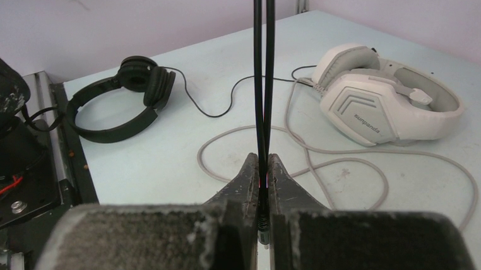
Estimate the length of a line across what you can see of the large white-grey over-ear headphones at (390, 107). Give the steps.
Real size ≈ 19.3 cm
Endpoints: (313, 72), (446, 133)
Size in pixels = √((446 - 313)² + (133 - 72)²) = 146 px
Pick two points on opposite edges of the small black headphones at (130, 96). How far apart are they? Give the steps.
Real size ≈ 15.8 cm
Endpoints: (78, 133), (167, 71)
Size in pixels = √((167 - 78)² + (133 - 71)²) = 108 px
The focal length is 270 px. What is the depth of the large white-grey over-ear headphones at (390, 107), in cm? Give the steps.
Depth = focal length × real size / size in pixels = 270 × 19.3 / 146 = 35.7 cm
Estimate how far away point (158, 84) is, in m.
0.42
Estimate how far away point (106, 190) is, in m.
0.33
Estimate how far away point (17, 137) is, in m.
0.33
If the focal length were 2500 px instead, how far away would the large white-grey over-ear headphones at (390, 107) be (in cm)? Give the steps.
Depth = focal length × real size / size in pixels = 2500 × 19.3 / 146 = 330.5 cm
